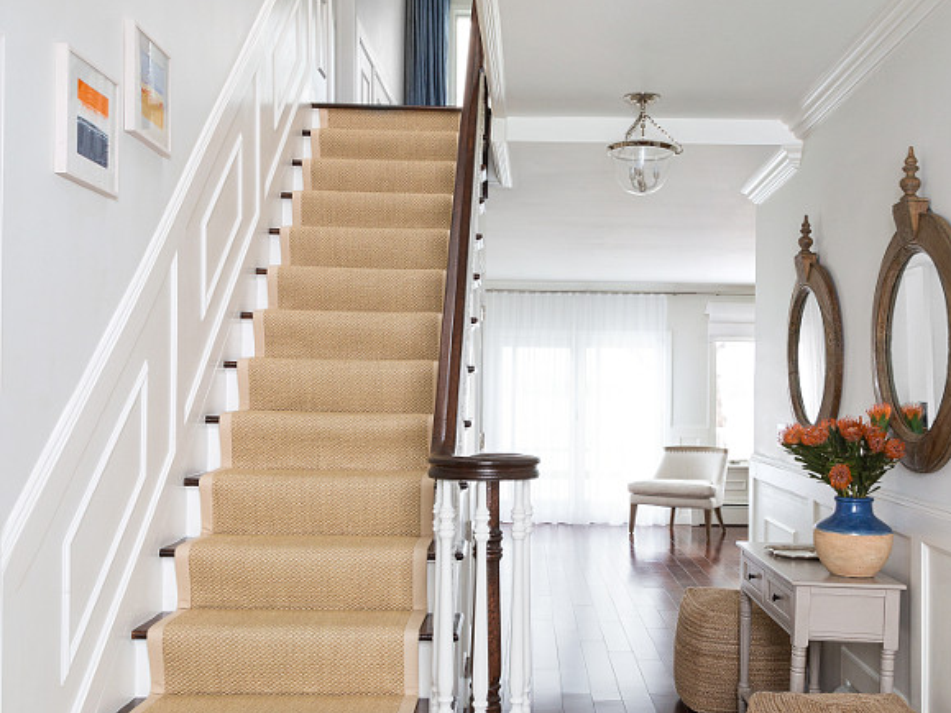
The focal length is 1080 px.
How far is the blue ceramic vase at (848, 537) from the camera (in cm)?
321.9
